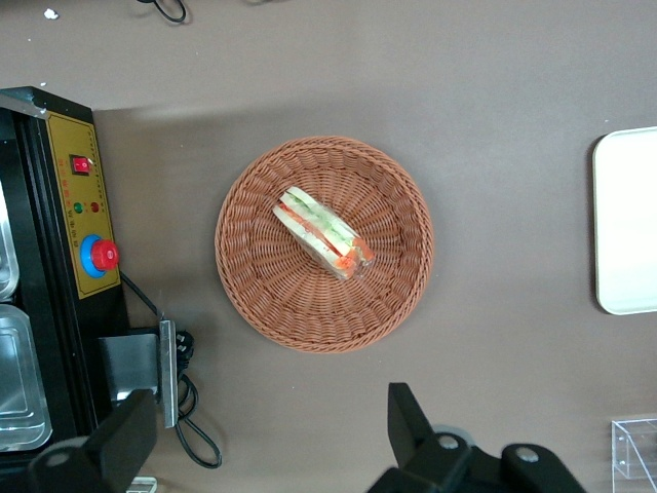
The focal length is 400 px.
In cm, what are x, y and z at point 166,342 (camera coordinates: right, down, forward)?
(-22.3, 12.3, 53.9)

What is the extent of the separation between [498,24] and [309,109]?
28.4cm

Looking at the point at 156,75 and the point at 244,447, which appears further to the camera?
the point at 244,447

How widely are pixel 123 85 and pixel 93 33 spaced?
3.13 inches

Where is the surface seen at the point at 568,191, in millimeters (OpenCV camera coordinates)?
(342, -87, 571)

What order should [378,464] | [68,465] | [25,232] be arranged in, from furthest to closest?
[378,464] > [25,232] > [68,465]

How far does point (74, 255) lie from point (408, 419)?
499 millimetres

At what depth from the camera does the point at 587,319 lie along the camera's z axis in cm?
59.7

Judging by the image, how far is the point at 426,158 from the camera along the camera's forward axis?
57.0 centimetres

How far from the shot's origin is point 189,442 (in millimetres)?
640

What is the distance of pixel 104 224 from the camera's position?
560 mm

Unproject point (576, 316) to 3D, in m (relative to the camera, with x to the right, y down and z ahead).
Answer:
(0.370, 0.098, 0.597)

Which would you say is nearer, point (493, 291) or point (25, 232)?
point (25, 232)

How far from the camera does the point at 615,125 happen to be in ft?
1.829

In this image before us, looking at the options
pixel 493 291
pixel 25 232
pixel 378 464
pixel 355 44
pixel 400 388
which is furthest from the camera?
pixel 378 464

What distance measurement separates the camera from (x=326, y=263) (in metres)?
0.478

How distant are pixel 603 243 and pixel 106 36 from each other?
2.531 feet

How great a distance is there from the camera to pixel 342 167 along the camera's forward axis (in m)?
0.557

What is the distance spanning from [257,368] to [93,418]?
22.2 centimetres

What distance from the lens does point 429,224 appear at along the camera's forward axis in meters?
0.525

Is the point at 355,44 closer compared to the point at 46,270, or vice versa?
the point at 46,270

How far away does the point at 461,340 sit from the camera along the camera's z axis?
0.606 metres

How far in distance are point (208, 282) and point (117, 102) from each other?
0.291 metres
